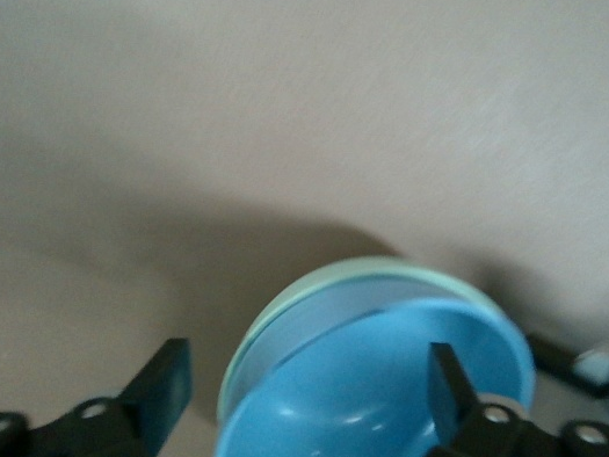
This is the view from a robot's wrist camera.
### Compute the displacement from the fingertips to the blue bowl at [369, 406] in the end-effector frame.
Right: 1.0 inches, down: 2.0 inches, forward: 2.5 inches

